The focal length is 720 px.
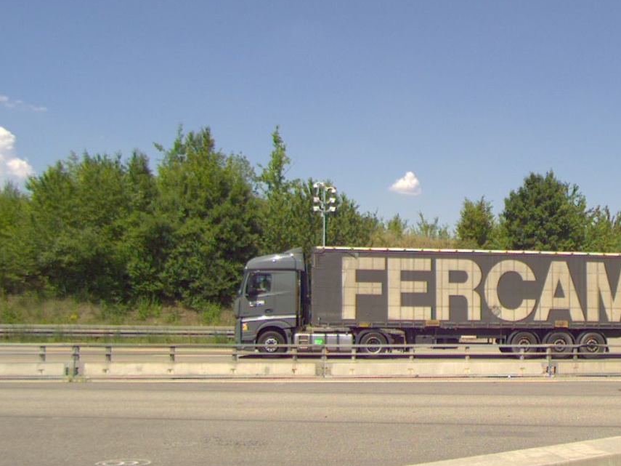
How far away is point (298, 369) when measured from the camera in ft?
60.3

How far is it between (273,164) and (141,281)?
17.7 metres

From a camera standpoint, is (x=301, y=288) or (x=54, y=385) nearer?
(x=54, y=385)

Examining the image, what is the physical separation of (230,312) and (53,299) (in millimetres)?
9187

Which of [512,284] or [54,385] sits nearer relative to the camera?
[54,385]

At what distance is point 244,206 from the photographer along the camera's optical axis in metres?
42.1

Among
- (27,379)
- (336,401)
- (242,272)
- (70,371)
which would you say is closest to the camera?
(336,401)

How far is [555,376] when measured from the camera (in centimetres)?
1583

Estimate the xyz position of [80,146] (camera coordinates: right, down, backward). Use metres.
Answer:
(-12.54, -4.53, -43.79)

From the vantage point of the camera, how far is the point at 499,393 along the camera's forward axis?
12153 mm

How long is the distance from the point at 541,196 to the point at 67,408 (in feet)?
144

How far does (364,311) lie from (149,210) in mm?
20218

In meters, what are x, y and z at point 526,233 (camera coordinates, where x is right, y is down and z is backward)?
(15.23, -0.07, -48.79)

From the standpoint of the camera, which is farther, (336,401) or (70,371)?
(70,371)

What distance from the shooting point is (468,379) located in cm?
1544

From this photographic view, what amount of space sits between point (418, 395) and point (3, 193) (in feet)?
135

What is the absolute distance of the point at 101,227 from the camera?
41.2 metres

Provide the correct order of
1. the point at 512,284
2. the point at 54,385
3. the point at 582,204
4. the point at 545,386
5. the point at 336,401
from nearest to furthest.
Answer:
the point at 336,401 < the point at 545,386 < the point at 54,385 < the point at 512,284 < the point at 582,204

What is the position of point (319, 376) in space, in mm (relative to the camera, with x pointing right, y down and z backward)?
(256, 3252, -16991)

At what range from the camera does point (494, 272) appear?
1039 inches

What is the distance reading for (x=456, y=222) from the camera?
52.8 meters

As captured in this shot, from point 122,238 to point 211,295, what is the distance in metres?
5.41

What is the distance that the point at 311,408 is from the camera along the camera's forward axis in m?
10.1
